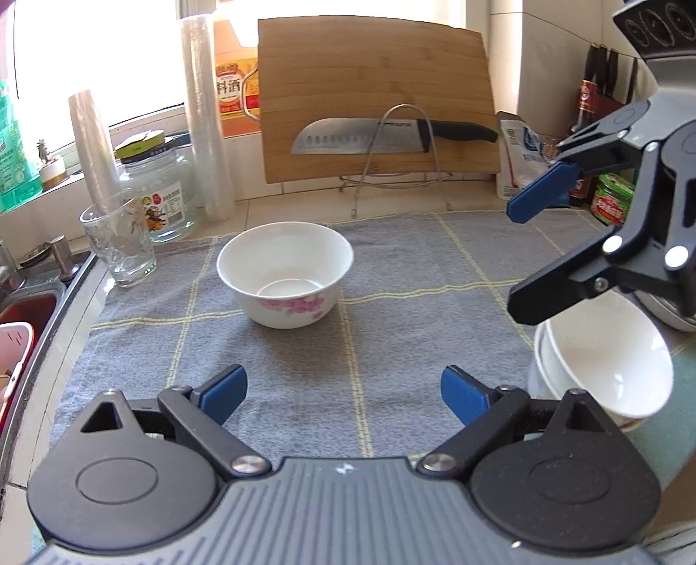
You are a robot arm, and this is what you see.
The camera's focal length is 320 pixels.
**Question:** Based on this photo, what's the distance between the knife at pixel <391, 137> and the board at pixel <373, 78> (inches)? Reply in plain English.
**Answer:** In the real scene, the knife at pixel <391, 137> and the board at pixel <373, 78> are separated by 4 inches, point to point.

**Question:** Based on this photo, what's the distance between the flowered bowl at pixel <285, 278> and the grey towel at pixel <391, 313> (inches)? Reply in plain English.
**Answer:** In the real scene, the flowered bowl at pixel <285, 278> and the grey towel at pixel <391, 313> are separated by 4 inches, point to point.

**Question:** Based on this photo, what's the distance between the surface at <402, 349> and the surface at <550, 345> (inches)? Reply in plain English.
**Answer:** In the real scene, the surface at <402, 349> and the surface at <550, 345> are separated by 5 inches, point to point.

**Question:** Based on this photo, what's the distance between the surface at <280, 412> and the surface at <376, 525> (inches)? Reply in plain English.
**Answer:** In the real scene, the surface at <280, 412> and the surface at <376, 525> are separated by 7 inches, point to point.

**Question:** Based on this photo, what's the distance between the surface at <380, 72> and the surface at <383, 293> (inches)? Reply in plain English.
**Answer:** In the real scene, the surface at <380, 72> and the surface at <383, 293> are separated by 12 inches, point to point.

**Question:** depth of the surface at <280, 412>
(Unit: inches) Reply in plain English.
**Answer:** The camera is separated from the surface at <280, 412> by 8 inches.

